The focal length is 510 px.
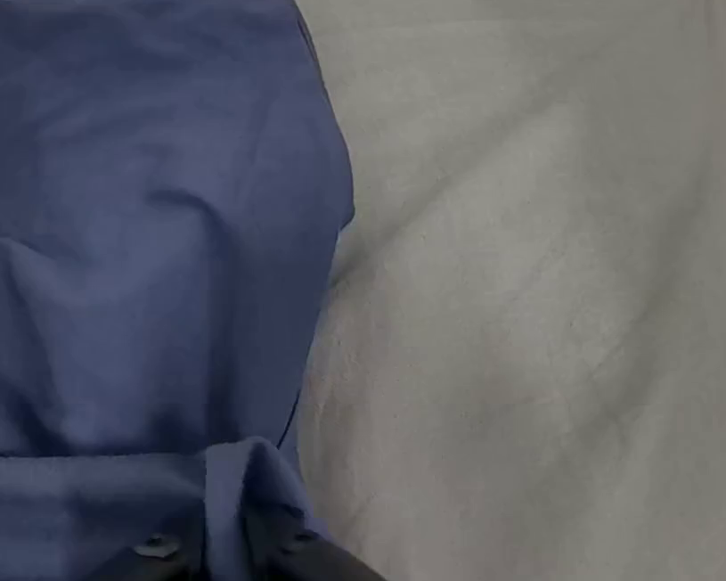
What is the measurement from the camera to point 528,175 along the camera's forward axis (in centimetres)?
18.0

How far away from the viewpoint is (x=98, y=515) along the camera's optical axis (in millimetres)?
96

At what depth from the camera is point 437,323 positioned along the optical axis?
0.482ft

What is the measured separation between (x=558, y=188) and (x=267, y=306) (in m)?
0.12

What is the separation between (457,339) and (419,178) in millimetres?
58

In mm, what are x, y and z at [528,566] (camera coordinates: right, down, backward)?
(48, 71, -120)

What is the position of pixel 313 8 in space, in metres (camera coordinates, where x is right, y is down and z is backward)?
(-0.017, -0.134, -0.218)

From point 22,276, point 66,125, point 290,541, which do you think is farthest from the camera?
point 66,125

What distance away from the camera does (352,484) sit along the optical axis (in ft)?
0.40

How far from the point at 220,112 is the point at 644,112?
194 millimetres

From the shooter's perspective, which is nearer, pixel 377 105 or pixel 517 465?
pixel 517 465

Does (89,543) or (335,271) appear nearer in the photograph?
(89,543)

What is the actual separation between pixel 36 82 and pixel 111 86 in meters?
0.03

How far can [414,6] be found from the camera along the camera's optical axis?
0.23 meters

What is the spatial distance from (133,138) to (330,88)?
0.08m

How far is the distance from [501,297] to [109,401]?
0.12 m

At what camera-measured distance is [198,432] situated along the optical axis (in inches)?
4.50

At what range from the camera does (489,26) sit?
0.23m

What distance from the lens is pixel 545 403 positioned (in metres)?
0.14

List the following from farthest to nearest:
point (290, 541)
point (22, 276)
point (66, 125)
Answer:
point (66, 125) > point (22, 276) > point (290, 541)

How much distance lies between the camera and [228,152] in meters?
0.14

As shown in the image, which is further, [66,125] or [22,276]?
[66,125]

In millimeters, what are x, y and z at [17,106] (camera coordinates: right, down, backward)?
(-116, -66, -139)
